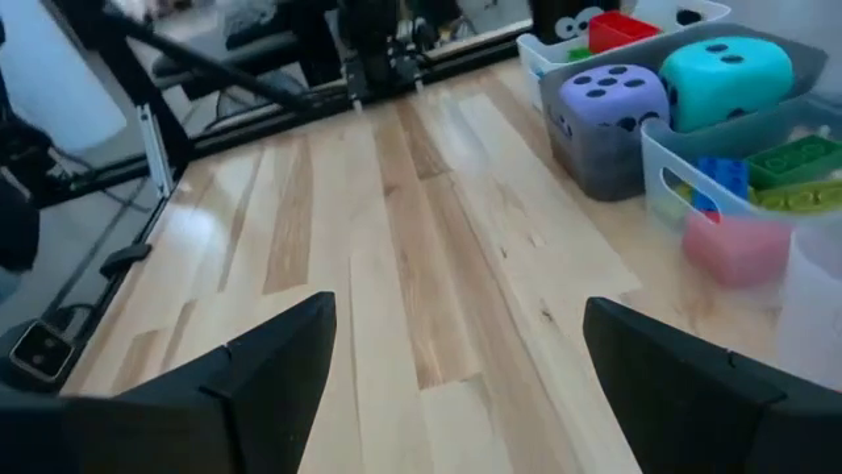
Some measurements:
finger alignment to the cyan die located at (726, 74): 233 mm to the right, 60 mm up
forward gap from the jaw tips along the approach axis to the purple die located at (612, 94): 282 mm
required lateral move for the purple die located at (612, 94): right
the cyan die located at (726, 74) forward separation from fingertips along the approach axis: 268 mm
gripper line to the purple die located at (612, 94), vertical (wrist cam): 44 mm up
